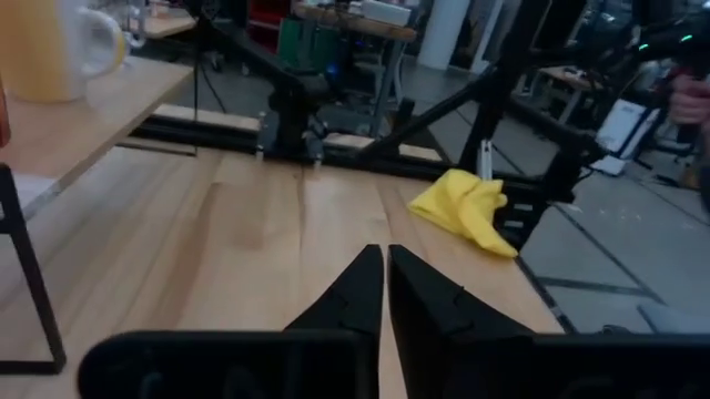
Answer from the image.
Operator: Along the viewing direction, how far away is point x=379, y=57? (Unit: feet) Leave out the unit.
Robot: 9.1
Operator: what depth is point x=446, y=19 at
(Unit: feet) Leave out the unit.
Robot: 14.8
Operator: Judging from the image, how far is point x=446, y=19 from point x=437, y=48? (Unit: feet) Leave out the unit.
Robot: 1.1
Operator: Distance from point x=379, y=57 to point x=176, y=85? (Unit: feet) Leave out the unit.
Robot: 8.3
